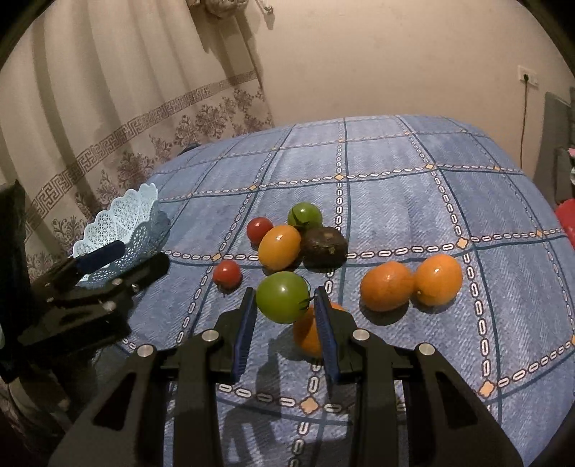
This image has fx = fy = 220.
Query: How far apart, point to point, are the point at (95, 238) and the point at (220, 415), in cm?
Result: I'd say 38.8 cm.
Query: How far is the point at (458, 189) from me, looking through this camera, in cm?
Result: It's 19.9 cm away.
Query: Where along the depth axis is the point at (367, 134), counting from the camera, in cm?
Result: Close to 36.2 cm.
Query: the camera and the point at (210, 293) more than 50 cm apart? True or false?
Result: False.
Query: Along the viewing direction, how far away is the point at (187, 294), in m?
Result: Around 0.212 m.
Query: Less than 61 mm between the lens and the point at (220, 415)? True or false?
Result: False.
